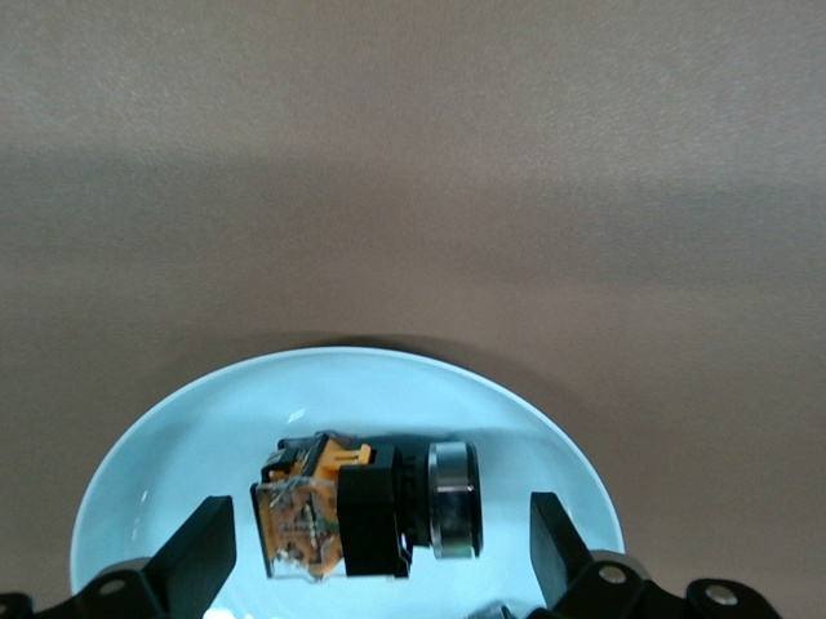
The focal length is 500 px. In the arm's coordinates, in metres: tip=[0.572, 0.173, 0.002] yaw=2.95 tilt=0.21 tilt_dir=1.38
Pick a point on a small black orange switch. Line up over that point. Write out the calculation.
Small black orange switch: at (367, 507)
Spot straight below the gripper: (385, 504)
Offset right in the picture: about -0.003 m
Offset up in the picture: about 0.012 m
Picture right, in the arm's axes = (cos(yaw), sin(yaw)) = (cos(2.95), sin(2.95)) = (-0.982, 0.190)
Picture up, in the arm's axes = (-sin(yaw), cos(yaw)) = (-0.190, -0.982)
Move = offset right * picture right + offset up * picture up = -0.003 * (-0.982, 0.190) + 0.012 * (-0.190, -0.982) = (0.001, -0.012) m
Goal = tip + move = (0.572, 0.173) + (0.001, -0.012) = (0.573, 0.161) m
Length of the move = sqrt(0.001^2 + (-0.012)^2) = 0.012 m
Lined up before moving (within 0.02 m)? 0.012 < 0.02, so yes
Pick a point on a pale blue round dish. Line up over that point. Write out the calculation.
Pale blue round dish: at (142, 476)
Spot straight below the gripper: (385, 504)
Offset right in the picture: about -0.083 m
Offset up in the picture: about 0.007 m
Picture right, in the arm's axes = (cos(yaw), sin(yaw)) = (cos(2.95), sin(2.95)) = (-0.982, 0.190)
Picture up, in the arm's axes = (-sin(yaw), cos(yaw)) = (-0.190, -0.982)
Move = offset right * picture right + offset up * picture up = -0.083 * (-0.982, 0.190) + 0.007 * (-0.190, -0.982) = (0.080, -0.023) m
Goal = tip + move = (0.572, 0.173) + (0.080, -0.023) = (0.652, 0.150) m
Length of the move = sqrt(0.080^2 + (-0.023)^2) = 0.083 m
Lined up before moving (within 0.02 m)? 0.083 >= 0.02, so no
